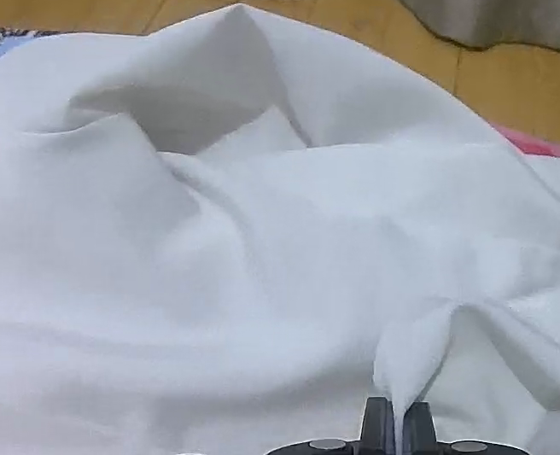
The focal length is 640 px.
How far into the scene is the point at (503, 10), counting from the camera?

979 mm.

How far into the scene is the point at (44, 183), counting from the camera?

194 mm.

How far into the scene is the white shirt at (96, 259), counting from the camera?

194 mm.

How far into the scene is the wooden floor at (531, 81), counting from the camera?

1016 mm.

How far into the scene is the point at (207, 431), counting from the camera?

174 mm.

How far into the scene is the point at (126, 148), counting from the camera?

201 mm.

